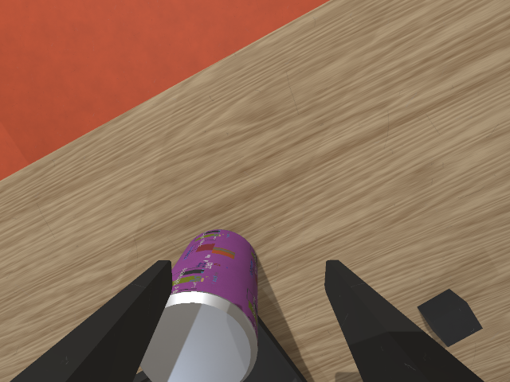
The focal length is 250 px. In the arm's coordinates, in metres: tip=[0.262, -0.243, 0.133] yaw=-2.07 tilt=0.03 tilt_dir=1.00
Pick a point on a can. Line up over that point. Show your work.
Can: pixel (208, 314)
Where the gripper would land: (254, 192)
Gap right in the image ≈ -0.024 m
Gap up in the image ≈ -0.047 m
Image right, in the arm's axes = (cos(yaw), sin(yaw)) = (cos(-2.07), sin(-2.07)) = (-0.479, -0.878)
Image up, in the arm's axes = (-sin(yaw), cos(yaw)) = (0.878, -0.479)
Move = gap right × image right + gap up × image up = -0.024 × (-0.479, -0.878) + (-0.047) × (0.878, -0.479) = (-0.030, 0.044) m
Target = tip + move = (0.262, -0.243) + (-0.030, 0.044) = (0.232, -0.199) m
Length of the move = √((-0.030)² + 0.044²) = 0.053 m
Lined up before moving (within 0.02 m)? 0.053 ≥ 0.02, so no
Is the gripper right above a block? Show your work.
Block: pixel (449, 317)
Where the gripper would land: (254, 192)
Gap right in the image ≈ 0.186 m
Gap up in the image ≈ -0.115 m
Image right, in the arm's axes = (cos(yaw), sin(yaw)) = (cos(-2.07), sin(-2.07)) = (-0.479, -0.878)
Image up, in the arm's axes = (-sin(yaw), cos(yaw)) = (0.878, -0.479)
Move = gap right × image right + gap up × image up = 0.186 × (-0.479, -0.878) + (-0.115) × (0.878, -0.479) = (-0.190, -0.108) m
Target = tip + move = (0.262, -0.243) + (-0.190, -0.108) = (0.072, -0.351) m
Length of the move = √((-0.190)² + (-0.108)²) = 0.219 m
Lined up (within 0.02 m)? 0.219 ≥ 0.02, so no
